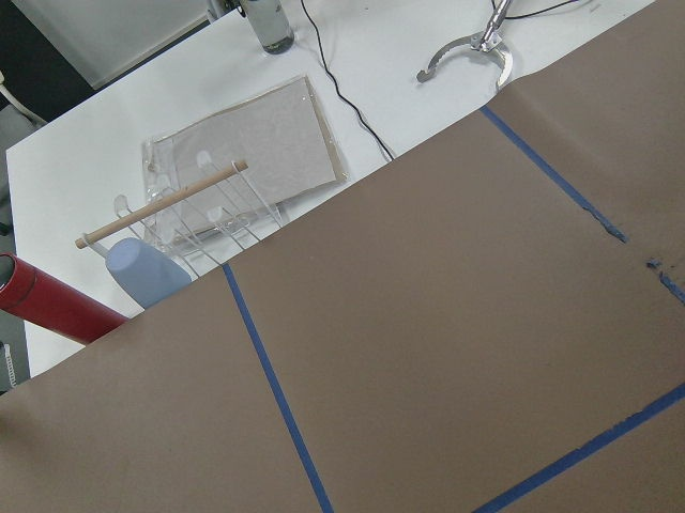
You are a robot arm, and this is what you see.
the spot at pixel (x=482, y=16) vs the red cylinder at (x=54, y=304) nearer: the red cylinder at (x=54, y=304)
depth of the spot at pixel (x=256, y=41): 1039 mm
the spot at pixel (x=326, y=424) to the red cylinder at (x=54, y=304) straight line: 377 mm
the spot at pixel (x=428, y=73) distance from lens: 841 mm
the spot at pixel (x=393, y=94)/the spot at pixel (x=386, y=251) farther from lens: the spot at pixel (x=393, y=94)
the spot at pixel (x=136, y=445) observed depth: 578 mm
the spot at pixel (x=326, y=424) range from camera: 526 mm
